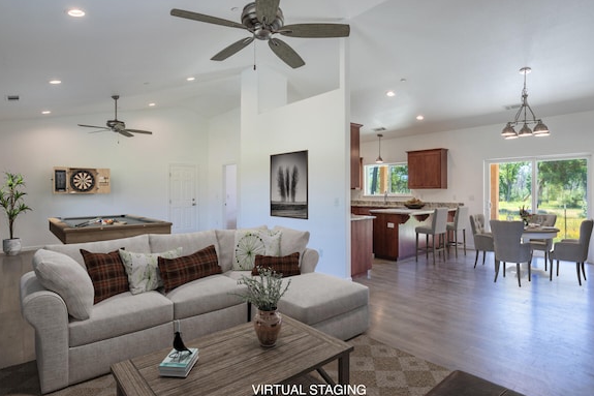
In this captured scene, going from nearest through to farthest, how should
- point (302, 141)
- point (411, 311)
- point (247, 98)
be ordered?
point (411, 311) → point (302, 141) → point (247, 98)

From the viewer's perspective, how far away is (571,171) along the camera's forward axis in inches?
244

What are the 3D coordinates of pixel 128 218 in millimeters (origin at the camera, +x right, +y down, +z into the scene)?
(-3457, 422, 7102)

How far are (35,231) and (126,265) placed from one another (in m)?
6.77

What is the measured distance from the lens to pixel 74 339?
235cm

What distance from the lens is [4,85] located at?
4.96 metres

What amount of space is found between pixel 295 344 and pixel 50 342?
5.24 ft

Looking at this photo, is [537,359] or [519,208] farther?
[519,208]

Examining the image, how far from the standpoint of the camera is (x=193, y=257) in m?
3.31

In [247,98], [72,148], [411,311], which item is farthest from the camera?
[72,148]

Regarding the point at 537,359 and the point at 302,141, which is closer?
the point at 537,359

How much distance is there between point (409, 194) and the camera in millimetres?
8789

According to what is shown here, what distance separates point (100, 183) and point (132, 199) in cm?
85

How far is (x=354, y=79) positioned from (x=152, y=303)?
4638 millimetres

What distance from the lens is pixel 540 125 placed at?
4.57 metres

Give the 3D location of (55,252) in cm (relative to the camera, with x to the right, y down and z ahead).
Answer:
(-188, 42, 271)

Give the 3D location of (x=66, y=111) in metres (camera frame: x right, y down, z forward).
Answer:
(-5.03, -1.90, 7.58)

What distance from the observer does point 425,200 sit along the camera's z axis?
8444 mm

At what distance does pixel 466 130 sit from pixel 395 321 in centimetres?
580

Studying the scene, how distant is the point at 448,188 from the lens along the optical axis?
26.1ft

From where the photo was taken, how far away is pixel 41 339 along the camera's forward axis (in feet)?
7.34

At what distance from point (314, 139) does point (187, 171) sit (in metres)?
5.90

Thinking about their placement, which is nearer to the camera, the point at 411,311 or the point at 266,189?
the point at 411,311
